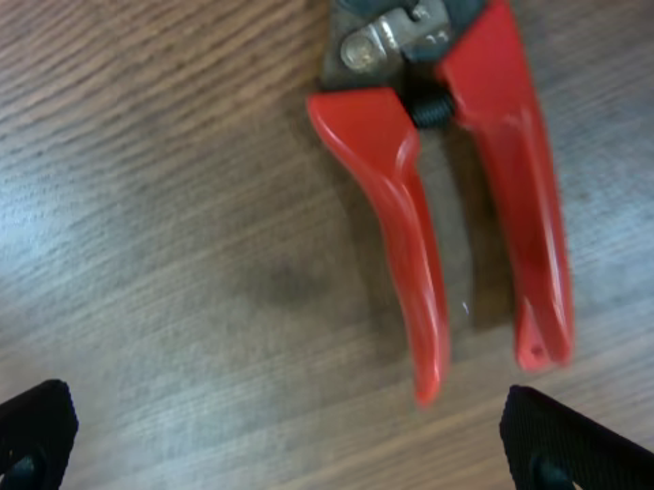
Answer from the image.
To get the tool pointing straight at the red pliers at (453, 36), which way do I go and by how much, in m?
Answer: right 0.039 metres and up 0.073 metres
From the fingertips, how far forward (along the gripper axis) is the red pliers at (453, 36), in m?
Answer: roughly 0.042 metres
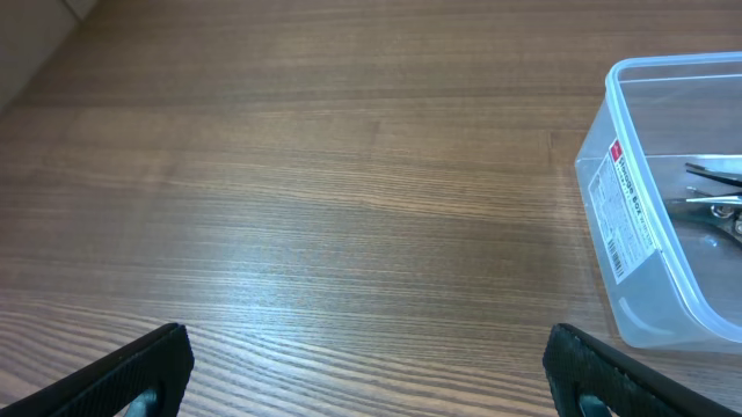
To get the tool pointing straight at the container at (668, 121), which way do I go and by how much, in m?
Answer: right 0.232 metres and up 0.006 metres
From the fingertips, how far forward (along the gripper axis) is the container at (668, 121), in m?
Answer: roughly 0.223 metres
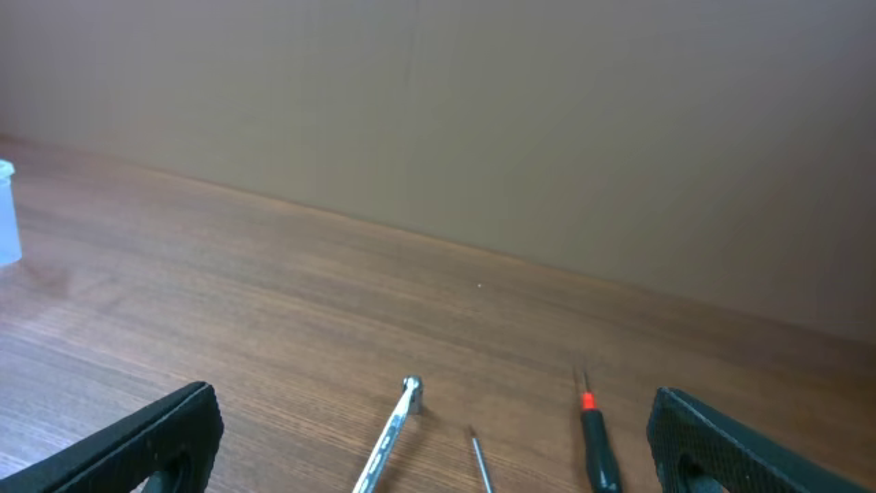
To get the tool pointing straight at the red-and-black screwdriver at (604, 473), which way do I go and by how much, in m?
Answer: right 0.116 metres and down 0.197 metres
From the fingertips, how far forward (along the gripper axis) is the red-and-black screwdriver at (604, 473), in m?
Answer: roughly 0.139 metres
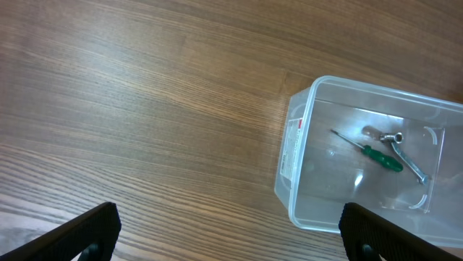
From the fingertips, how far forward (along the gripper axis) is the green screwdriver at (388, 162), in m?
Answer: roughly 0.258 metres
